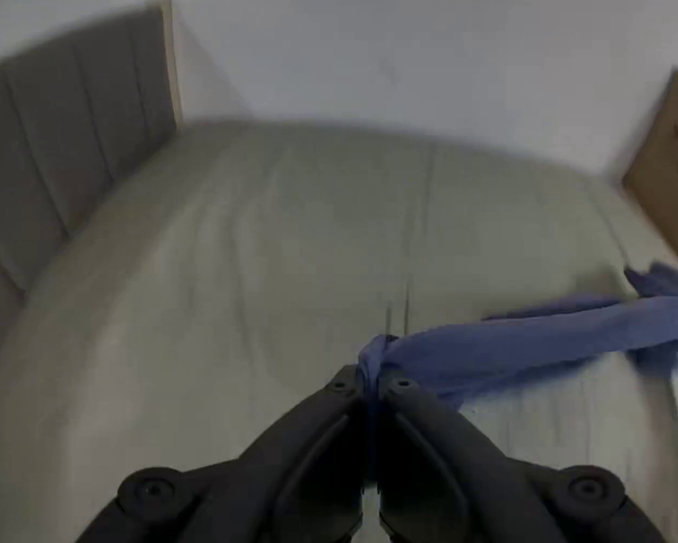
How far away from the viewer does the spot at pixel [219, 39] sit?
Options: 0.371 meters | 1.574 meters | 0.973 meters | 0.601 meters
0.601 meters
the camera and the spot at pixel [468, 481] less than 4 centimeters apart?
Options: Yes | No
No
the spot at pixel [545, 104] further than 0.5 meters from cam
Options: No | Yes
Yes
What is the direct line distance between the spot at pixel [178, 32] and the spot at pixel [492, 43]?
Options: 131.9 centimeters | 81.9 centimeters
81.9 centimeters
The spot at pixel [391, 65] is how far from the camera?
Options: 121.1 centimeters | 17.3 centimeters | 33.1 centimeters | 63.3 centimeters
63.3 centimeters
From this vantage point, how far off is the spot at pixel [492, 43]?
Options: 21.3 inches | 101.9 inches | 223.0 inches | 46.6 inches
21.3 inches
